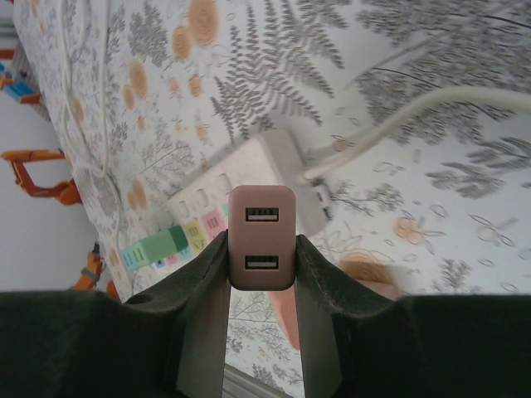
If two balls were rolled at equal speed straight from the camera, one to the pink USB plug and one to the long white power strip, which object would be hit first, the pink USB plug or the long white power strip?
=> the pink USB plug
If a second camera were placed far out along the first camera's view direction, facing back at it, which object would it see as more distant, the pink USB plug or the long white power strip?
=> the pink USB plug
